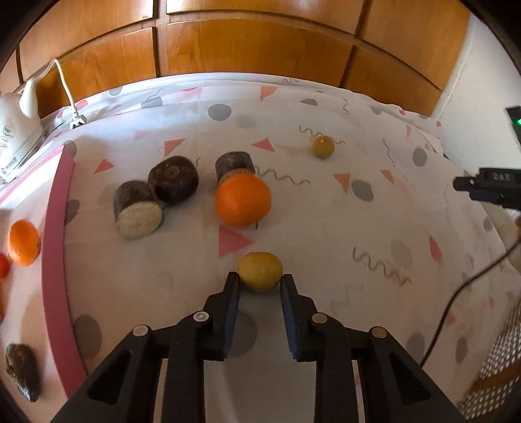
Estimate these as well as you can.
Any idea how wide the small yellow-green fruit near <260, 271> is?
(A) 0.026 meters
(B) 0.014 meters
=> (A)
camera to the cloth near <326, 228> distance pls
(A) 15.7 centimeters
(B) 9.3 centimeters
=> (A)
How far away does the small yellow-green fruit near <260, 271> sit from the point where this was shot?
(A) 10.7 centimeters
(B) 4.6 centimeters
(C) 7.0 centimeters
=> (A)
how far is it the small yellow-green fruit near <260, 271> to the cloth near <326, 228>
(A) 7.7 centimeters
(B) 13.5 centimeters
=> (A)
